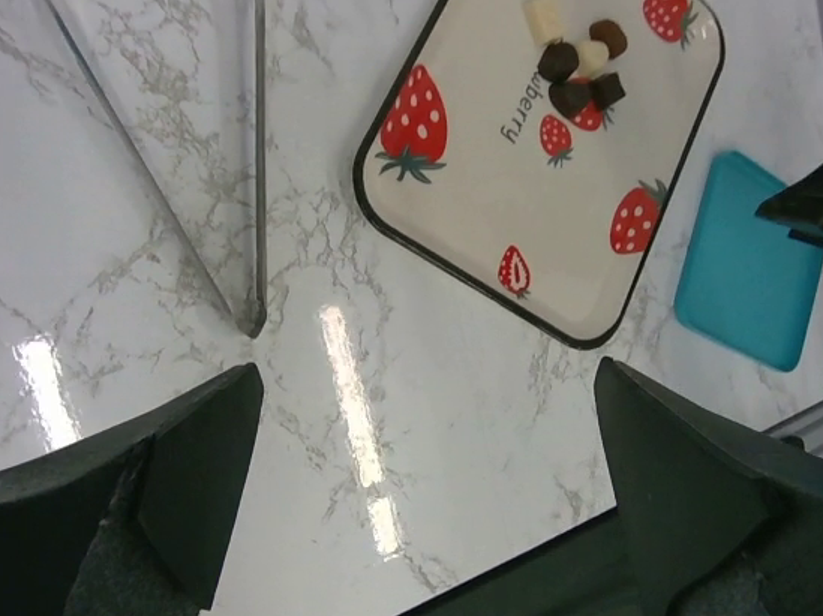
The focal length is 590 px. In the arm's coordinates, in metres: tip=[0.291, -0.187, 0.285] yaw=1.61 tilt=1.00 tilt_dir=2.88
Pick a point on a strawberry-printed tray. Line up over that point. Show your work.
Strawberry-printed tray: at (534, 203)
Going straight down, the gripper lands at: (263, 349)
Error right in the picture ≈ 0.215 m
Error up in the picture ≈ 0.116 m
Picture right, in the arm's axes = (cos(yaw), sin(yaw)) = (cos(1.61), sin(1.61)) = (-0.039, 0.999)
Picture up, in the arm's axes = (-sin(yaw), cos(yaw)) = (-0.999, -0.039)
Move = error right × picture right + error up × picture up = 0.215 × (-0.039, 0.999) + 0.116 × (-0.999, -0.039) = (-0.124, 0.210) m
Goal = tip + move = (0.291, -0.187) + (-0.124, 0.210) = (0.167, 0.023) m
Length of the move = √((-0.124)² + 0.210²) = 0.244 m
Already lined up (within 0.02 m)? 0.244 ≥ 0.02, so no
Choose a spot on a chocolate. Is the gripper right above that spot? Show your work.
Chocolate: at (561, 59)
Going straight down, the gripper lands at: (263, 349)
Error right in the picture ≈ 0.229 m
Error up in the picture ≈ 0.232 m
Picture right, in the arm's axes = (cos(yaw), sin(yaw)) = (cos(1.61), sin(1.61)) = (-0.039, 0.999)
Picture up, in the arm's axes = (-sin(yaw), cos(yaw)) = (-0.999, -0.039)
Move = error right × picture right + error up × picture up = 0.229 × (-0.039, 0.999) + 0.232 × (-0.999, -0.039) = (-0.241, 0.220) m
Goal = tip + move = (0.291, -0.187) + (-0.241, 0.220) = (0.050, 0.033) m
Length of the move = √((-0.241)² + 0.220²) = 0.326 m
Lined up (within 0.02 m)? 0.326 ≥ 0.02, so no
